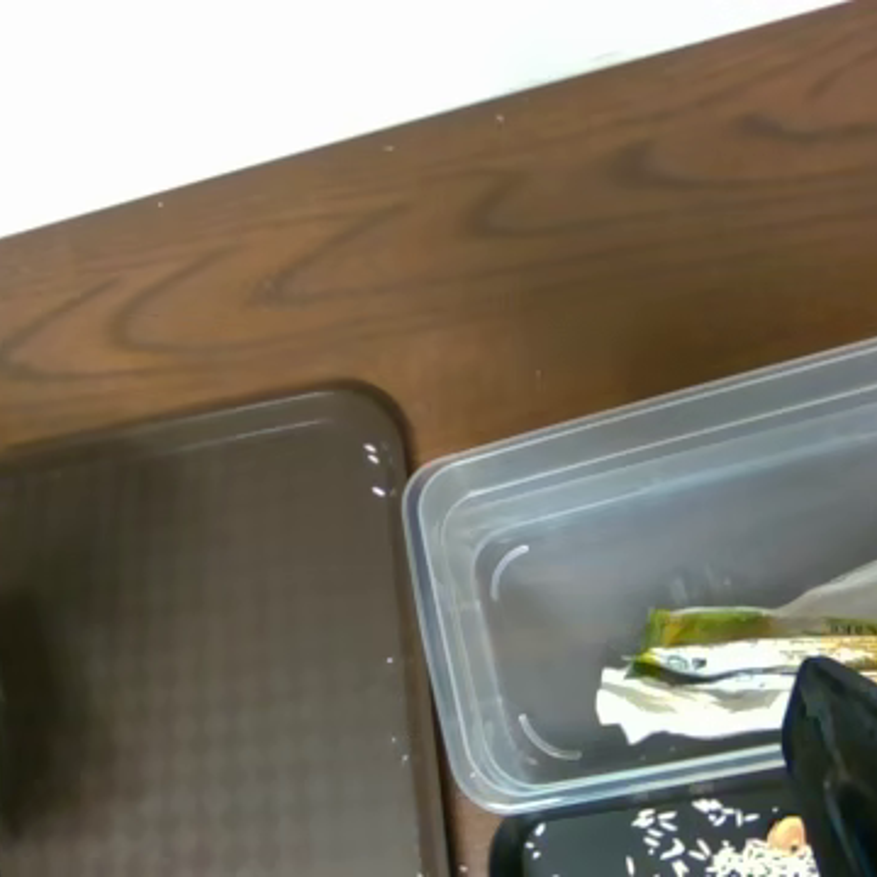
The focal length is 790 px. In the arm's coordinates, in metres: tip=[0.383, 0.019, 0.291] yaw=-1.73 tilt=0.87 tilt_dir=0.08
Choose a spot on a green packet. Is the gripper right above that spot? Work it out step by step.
Green packet: pixel (676, 624)
Going straight down, the gripper lands at: (559, 767)
Error right in the image: about 0.056 m
Error up in the image: about 0.058 m
Image right, in the arm's axes = (cos(yaw), sin(yaw)) = (cos(-1.73), sin(-1.73)) = (-0.159, -0.987)
Image up, in the arm's axes = (-sin(yaw), cos(yaw)) = (0.987, -0.159)
Move = error right * image right + error up * image up = 0.056 * (-0.159, -0.987) + 0.058 * (0.987, -0.159) = (0.048, -0.064) m
Target = tip + move = (0.383, 0.019) + (0.048, -0.064) = (0.431, -0.045) m
Distance to move = sqrt(0.048^2 + (-0.064)^2) = 0.080 m
Lined up (within 0.02 m)? 0.080 >= 0.02, so no
